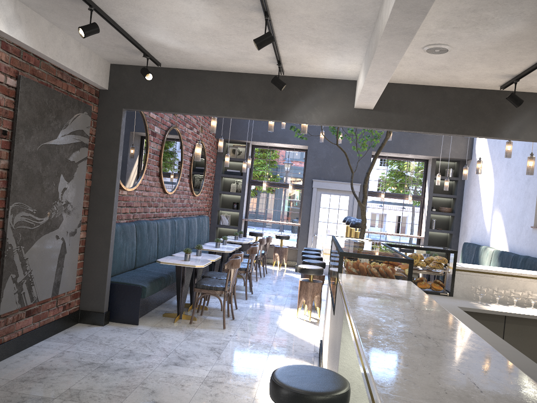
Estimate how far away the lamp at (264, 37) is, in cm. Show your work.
Edges: (265, 19), (273, 41)
Real size ≈ 17.7 cm
Apparent size = √((273 - 265)² + (41 - 19)²) = 23 px
Focal length ≈ 470 px
Distance from the camera = focal length · real size / apparent size = 470 · 17.7 / 23 = 361.7 cm
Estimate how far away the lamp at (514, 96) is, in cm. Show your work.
Edges: (517, 82), (507, 100)
Real size ≈ 19.4 cm
Apparent size = √((517 - 507)² + (100 - 82)²) = 21 px
Distance from the camera = focal length · real size / apparent size = 470 · 19.4 / 21 = 434.2 cm
